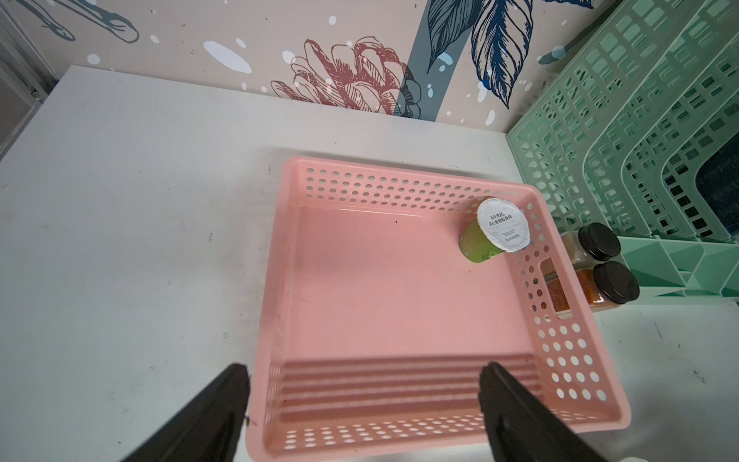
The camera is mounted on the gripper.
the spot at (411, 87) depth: 0.460 meters
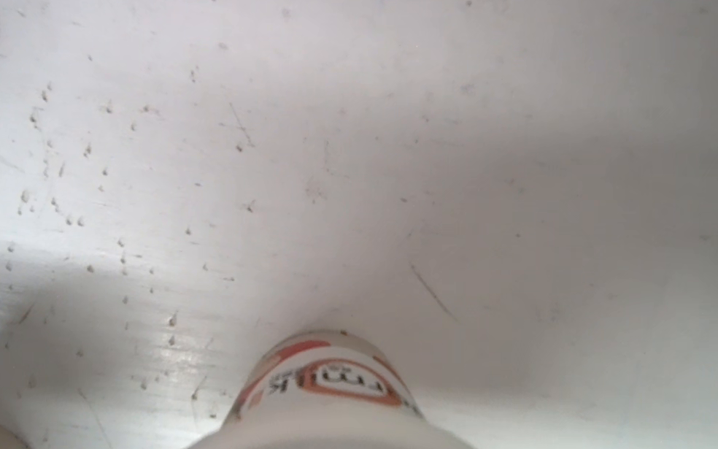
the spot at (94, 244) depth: 0.122 meters
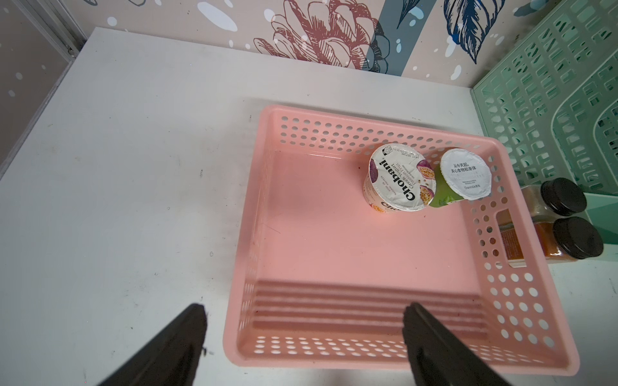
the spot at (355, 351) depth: 0.208 meters
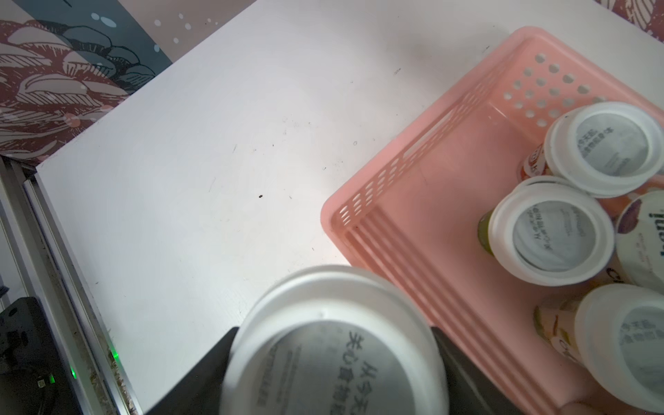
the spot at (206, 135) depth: 0.302 meters
